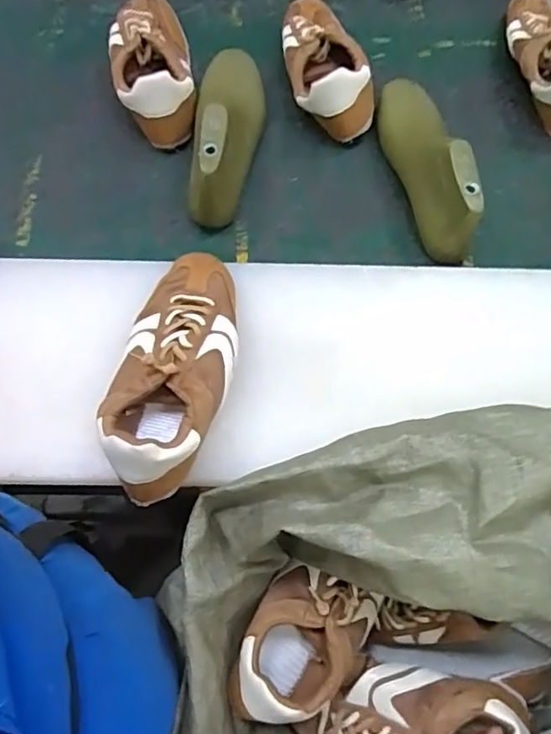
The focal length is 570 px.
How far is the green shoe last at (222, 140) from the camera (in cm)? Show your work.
Edge pixels: (238, 49), (217, 230)
Physical size across the line of sight ≈ 22.3 cm
Size in pixels = √((238 - 217)² + (230 - 49)²) = 182 px
Depth = focal length × physical size / size in pixels = 570 × 22.3 / 182 = 69.8 cm
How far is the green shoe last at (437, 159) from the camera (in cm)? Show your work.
Edge pixels: (389, 81), (464, 262)
Physical size across the line of sight ≈ 23.3 cm
Size in pixels = √((464 - 389)² + (262 - 81)²) = 196 px
Depth = focal length × physical size / size in pixels = 570 × 23.3 / 196 = 67.8 cm
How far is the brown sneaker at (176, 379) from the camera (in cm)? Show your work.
Edge pixels: (222, 262), (124, 491)
Physical size across the line of sight ≈ 23.5 cm
Size in pixels = √((222 - 124)² + (491 - 262)²) = 249 px
Depth = focal length × physical size / size in pixels = 570 × 23.5 / 249 = 53.8 cm
